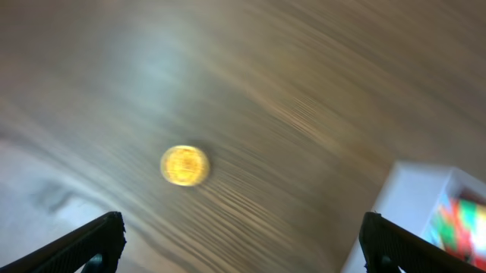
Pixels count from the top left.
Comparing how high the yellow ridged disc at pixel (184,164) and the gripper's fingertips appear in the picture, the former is higher.
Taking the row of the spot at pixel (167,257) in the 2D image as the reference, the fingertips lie above it.
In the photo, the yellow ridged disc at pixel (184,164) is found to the left of the gripper.
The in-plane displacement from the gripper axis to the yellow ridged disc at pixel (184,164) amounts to 7.4 cm left and 9.6 cm down.
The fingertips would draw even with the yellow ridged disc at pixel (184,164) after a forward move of 19.4 cm.
